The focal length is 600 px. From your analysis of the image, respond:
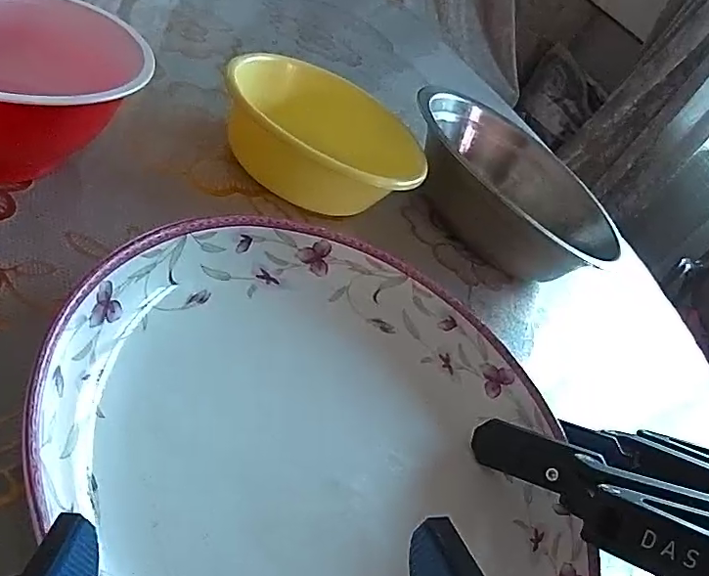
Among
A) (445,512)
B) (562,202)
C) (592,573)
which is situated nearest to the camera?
(592,573)

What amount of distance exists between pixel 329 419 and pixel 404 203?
0.637 ft

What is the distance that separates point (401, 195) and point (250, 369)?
205 mm

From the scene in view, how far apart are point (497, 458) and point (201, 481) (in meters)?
0.109

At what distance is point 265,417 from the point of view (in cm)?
19.6

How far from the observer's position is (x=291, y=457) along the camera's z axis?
0.626 ft

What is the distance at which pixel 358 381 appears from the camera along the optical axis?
230mm

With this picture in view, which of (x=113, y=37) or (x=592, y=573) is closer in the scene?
(x=592, y=573)

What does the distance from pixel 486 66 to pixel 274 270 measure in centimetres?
202.5

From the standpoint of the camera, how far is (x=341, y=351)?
23.4 centimetres

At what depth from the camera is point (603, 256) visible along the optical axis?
36.9cm

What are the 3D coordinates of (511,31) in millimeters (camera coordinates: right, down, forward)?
(579, -907, 1950)

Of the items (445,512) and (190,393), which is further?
(445,512)

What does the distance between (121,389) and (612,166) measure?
8.229 feet

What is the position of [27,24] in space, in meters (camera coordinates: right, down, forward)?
(-0.150, -0.134, 0.240)

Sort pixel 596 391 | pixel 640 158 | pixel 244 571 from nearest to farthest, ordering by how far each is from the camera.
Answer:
pixel 244 571
pixel 596 391
pixel 640 158

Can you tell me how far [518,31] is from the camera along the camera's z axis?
100.39 inches

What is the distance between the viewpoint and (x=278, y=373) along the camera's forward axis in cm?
21.2

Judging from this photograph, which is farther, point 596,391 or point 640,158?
point 640,158

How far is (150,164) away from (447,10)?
181.9 cm

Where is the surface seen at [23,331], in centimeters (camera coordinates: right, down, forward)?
(-10.6, 1.2, 17.4)

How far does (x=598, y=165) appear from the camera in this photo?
93.17 inches

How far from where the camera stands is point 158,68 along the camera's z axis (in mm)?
343
